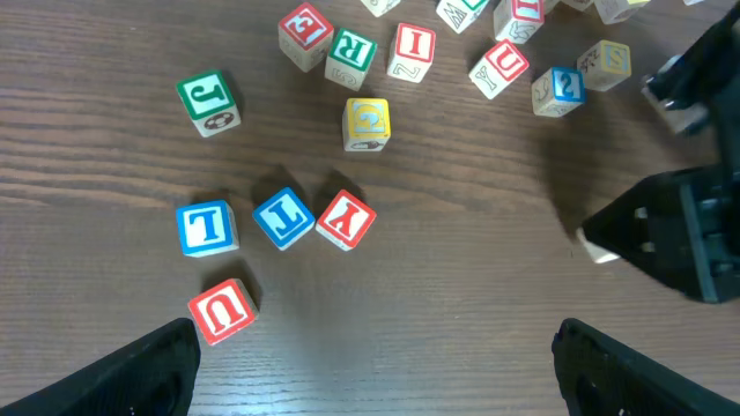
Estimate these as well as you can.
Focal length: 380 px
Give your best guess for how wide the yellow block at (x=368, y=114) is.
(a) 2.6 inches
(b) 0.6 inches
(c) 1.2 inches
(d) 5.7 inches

c

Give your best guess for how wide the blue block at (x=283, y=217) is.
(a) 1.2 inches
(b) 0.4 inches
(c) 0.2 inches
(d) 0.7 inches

a

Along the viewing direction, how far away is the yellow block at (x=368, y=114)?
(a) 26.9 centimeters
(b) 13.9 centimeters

a

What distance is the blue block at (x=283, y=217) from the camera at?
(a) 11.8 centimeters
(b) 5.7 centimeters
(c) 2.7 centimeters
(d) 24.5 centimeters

d

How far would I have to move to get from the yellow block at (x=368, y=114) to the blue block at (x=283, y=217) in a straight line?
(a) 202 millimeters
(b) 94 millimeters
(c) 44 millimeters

b

